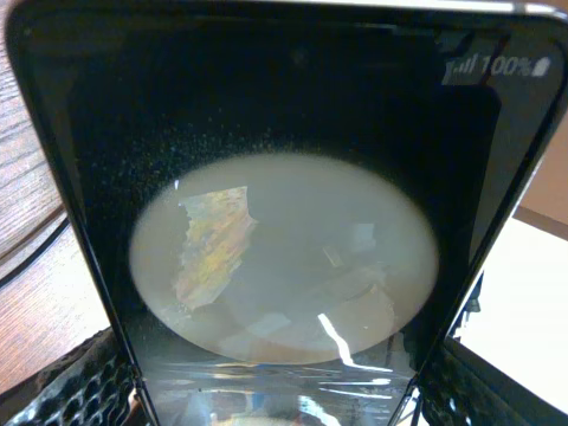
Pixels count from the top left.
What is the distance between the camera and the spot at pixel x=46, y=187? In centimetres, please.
20.5 cm.
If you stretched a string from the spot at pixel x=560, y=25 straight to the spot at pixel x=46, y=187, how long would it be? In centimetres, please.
22.7 cm.
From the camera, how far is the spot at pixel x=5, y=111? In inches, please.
6.7 in.
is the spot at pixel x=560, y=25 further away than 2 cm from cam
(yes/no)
Yes.
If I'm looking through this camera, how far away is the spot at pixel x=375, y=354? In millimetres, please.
82 mm.
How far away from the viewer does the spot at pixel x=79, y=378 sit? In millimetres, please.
70 mm.
